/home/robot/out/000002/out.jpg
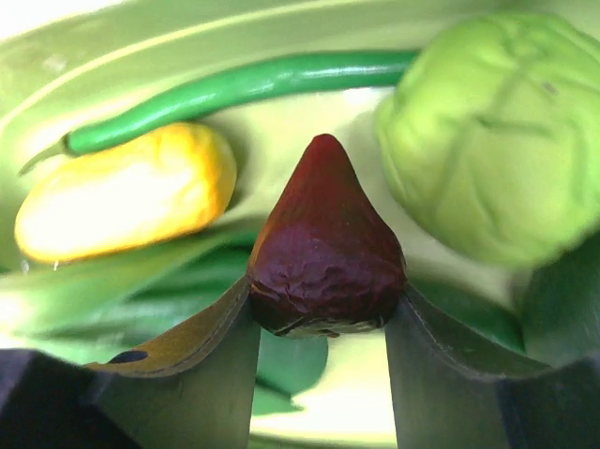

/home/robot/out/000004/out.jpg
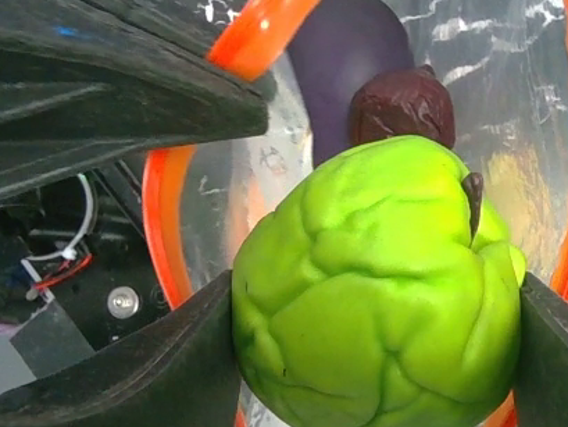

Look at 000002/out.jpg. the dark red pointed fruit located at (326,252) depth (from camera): 4.4 inches
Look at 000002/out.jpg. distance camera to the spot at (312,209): 4.6 inches
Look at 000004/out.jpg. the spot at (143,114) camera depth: 5.2 inches
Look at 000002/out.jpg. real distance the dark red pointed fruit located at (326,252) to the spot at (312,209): 0.5 inches
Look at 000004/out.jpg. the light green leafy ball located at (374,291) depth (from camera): 4.2 inches
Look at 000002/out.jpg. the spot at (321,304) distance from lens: 4.4 inches
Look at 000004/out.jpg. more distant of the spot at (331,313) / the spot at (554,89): the spot at (554,89)
